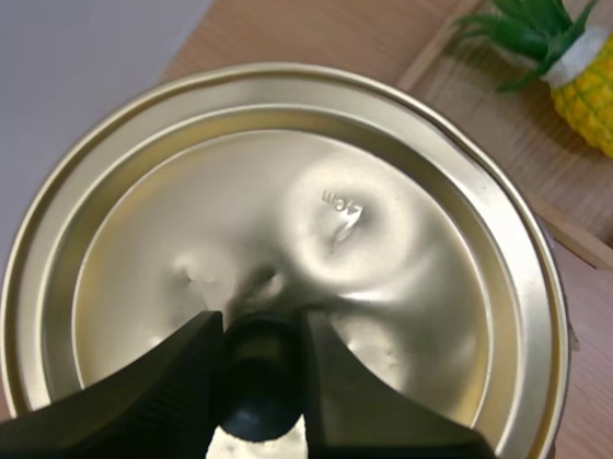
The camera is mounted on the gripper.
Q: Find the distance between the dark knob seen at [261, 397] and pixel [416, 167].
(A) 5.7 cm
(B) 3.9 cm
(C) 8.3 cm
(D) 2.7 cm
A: (C) 8.3 cm
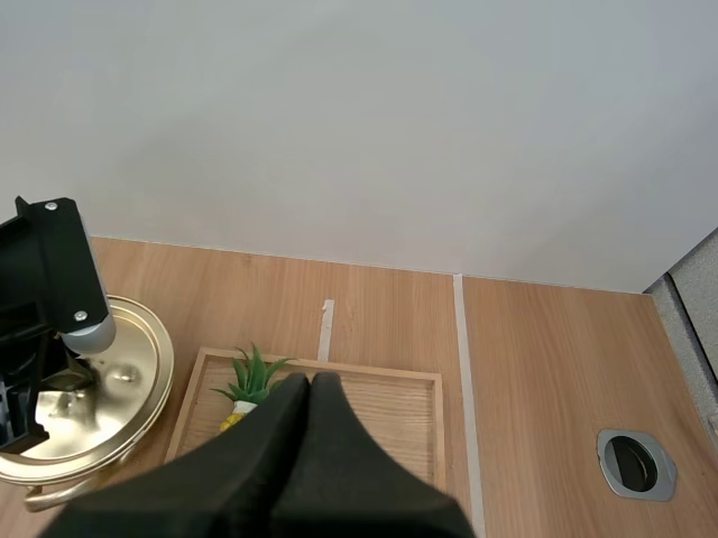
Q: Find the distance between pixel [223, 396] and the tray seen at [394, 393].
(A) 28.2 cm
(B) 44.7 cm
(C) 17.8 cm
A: (C) 17.8 cm
